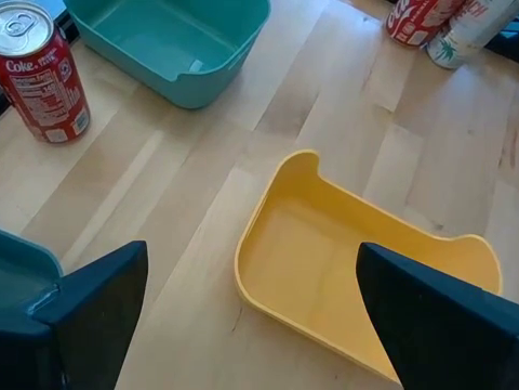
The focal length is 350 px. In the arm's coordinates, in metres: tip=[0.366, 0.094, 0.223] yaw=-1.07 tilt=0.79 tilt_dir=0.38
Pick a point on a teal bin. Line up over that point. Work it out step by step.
Teal bin: at (174, 43)
Where the gripper would land: (192, 326)
Gap right in the picture ≈ -0.029 m
Gap up in the picture ≈ 0.325 m
Picture right, in the arm's axes = (cos(yaw), sin(yaw)) = (cos(-1.07), sin(-1.07)) = (0.480, -0.877)
Picture up, in the arm's axes = (-sin(yaw), cos(yaw)) = (0.877, 0.480)
Move = gap right × picture right + gap up × picture up = -0.029 × (0.480, -0.877) + 0.325 × (0.877, 0.480) = (0.271, 0.181) m
Target = tip + move = (0.366, 0.094) + (0.271, 0.181) = (0.637, 0.275) m
Distance to move = √(0.271² + 0.181²) = 0.326 m
Lined up already (within 0.02 m)? 0.326 ≥ 0.02, so no
